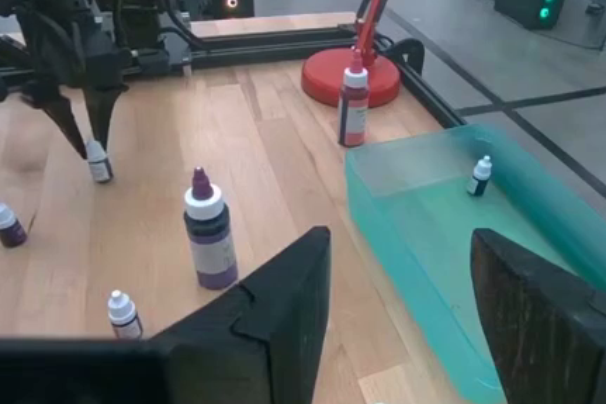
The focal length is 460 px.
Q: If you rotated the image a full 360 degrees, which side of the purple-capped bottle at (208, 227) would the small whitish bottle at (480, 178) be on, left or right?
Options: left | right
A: right
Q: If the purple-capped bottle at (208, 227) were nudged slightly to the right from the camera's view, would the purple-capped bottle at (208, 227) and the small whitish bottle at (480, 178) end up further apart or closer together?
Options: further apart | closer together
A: closer together
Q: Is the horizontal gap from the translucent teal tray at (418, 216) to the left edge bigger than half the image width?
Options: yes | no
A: yes
